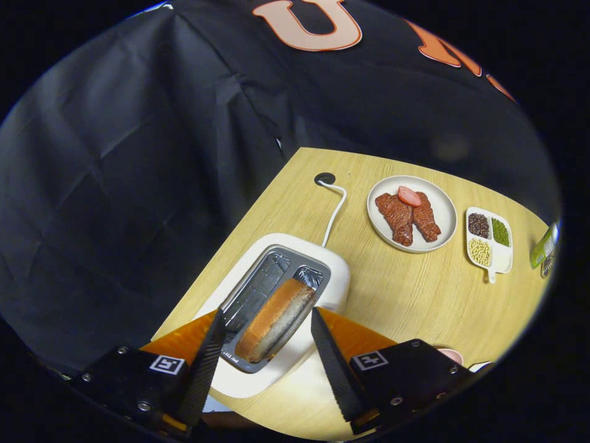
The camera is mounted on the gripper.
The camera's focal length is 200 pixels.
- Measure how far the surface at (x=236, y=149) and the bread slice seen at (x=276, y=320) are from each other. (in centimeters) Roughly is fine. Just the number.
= 78
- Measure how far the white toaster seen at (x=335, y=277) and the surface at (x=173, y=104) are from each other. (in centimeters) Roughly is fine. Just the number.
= 79
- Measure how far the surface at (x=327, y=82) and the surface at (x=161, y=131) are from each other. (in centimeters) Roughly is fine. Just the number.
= 59
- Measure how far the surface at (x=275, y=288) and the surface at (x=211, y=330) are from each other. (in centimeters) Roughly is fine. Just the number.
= 11
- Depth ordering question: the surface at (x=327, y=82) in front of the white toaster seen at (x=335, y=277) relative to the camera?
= nope
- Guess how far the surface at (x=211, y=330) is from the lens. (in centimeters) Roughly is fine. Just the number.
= 10
